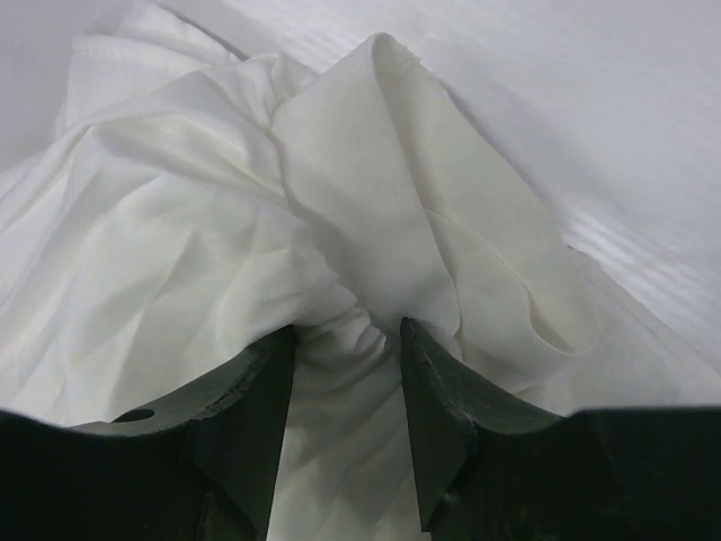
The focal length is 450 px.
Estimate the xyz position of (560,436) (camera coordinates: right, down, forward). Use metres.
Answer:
(0.015, 0.013, 0.035)

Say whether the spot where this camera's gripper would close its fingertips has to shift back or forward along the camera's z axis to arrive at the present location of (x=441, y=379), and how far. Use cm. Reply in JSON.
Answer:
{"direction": "back", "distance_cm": 5.5}

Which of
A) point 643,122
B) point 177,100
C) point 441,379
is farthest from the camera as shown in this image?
point 177,100

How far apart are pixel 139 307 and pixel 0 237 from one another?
0.120 meters

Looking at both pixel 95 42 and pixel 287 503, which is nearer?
pixel 287 503

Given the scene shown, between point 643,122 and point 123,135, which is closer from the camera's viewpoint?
point 643,122

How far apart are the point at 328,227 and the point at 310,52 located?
0.061 meters

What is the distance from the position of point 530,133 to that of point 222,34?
0.385ft

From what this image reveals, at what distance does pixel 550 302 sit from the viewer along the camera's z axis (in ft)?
0.479

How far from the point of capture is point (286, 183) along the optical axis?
0.529 feet

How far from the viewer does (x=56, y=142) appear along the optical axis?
18.9 centimetres

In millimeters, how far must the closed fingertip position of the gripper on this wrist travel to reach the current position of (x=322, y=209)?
42

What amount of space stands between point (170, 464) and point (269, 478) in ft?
0.183

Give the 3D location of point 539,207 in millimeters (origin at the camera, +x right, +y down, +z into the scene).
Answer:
(56, -19, 144)

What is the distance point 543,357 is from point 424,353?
5.4 cm

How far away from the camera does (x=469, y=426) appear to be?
6.4 centimetres

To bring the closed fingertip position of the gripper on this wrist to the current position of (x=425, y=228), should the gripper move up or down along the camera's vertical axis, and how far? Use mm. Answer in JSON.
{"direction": "up", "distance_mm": 33}

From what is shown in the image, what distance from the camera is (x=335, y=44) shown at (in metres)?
0.152

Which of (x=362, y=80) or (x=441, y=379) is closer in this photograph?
(x=441, y=379)

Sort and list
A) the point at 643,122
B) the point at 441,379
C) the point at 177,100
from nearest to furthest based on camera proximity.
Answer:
1. the point at 441,379
2. the point at 643,122
3. the point at 177,100

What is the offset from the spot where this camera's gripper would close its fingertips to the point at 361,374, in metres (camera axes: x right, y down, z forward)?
(0.004, 0.017, 0.002)

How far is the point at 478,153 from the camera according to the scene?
0.148m

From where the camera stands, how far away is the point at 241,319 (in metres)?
0.142

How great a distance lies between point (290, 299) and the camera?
14.2cm

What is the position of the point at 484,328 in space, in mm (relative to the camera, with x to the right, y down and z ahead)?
(40, 20, 147)

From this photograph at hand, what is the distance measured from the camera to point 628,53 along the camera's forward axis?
0.418ft

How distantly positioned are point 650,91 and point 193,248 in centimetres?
15.0
